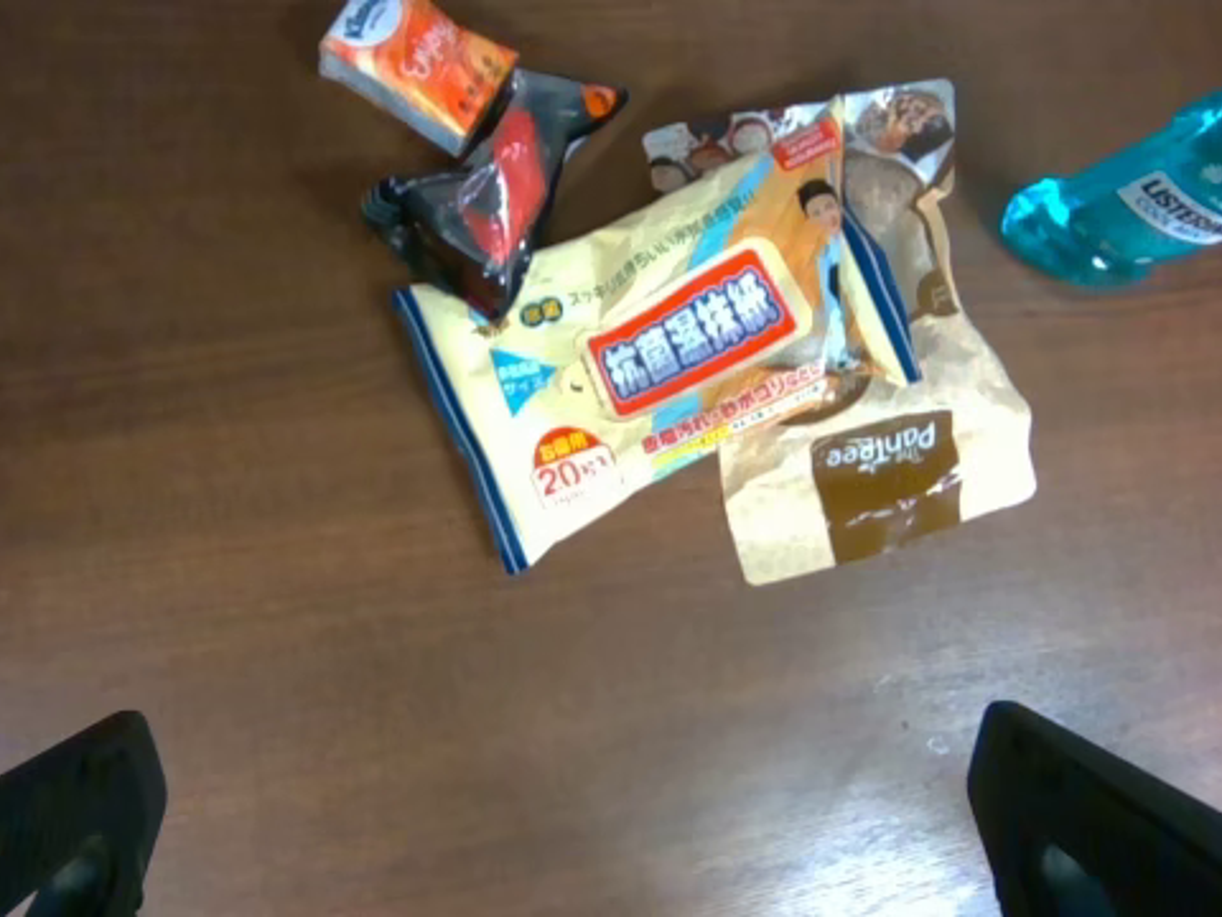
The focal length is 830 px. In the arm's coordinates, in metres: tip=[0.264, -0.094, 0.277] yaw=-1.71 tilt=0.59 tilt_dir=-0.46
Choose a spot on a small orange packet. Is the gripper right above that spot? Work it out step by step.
Small orange packet: pixel (413, 62)
Spot straight below the gripper: (439, 595)
Gap right in the picture ≈ -0.018 m
Gap up in the picture ≈ 0.232 m
Picture right, in the arm's axes = (cos(yaw), sin(yaw)) = (cos(-1.71), sin(-1.71)) = (-0.139, -0.990)
Picture up, in the arm's axes = (-sin(yaw), cos(yaw)) = (0.990, -0.139)
Move = gap right × picture right + gap up × picture up = -0.018 × (-0.139, -0.990) + 0.232 × (0.990, -0.139) = (0.232, -0.014) m
New position = tip + move = (0.264, -0.094) + (0.232, -0.014) = (0.496, -0.108) m
Distance to move = √(0.232² + (-0.014)²) = 0.232 m
Lined up (within 0.02 m)? 0.232 ≥ 0.02, so no
